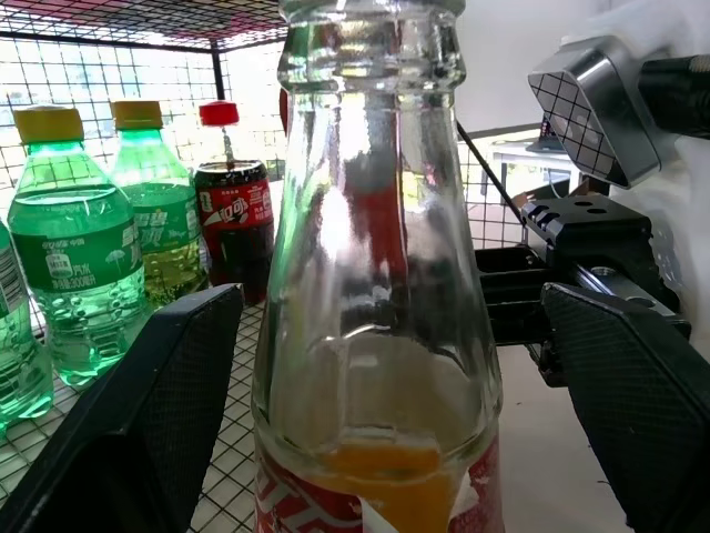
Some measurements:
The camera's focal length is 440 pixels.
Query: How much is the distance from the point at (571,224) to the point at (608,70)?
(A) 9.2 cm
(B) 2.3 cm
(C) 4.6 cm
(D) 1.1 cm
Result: C
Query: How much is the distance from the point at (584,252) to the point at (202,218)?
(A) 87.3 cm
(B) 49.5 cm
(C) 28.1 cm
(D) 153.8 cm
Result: C
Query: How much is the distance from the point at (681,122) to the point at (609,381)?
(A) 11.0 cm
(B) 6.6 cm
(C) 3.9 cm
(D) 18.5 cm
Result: B
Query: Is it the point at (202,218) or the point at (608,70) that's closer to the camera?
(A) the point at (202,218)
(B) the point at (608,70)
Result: B
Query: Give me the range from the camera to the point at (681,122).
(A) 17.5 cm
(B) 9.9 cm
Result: B
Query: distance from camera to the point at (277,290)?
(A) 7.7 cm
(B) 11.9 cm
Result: A
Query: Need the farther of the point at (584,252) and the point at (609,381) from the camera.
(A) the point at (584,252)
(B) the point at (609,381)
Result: A
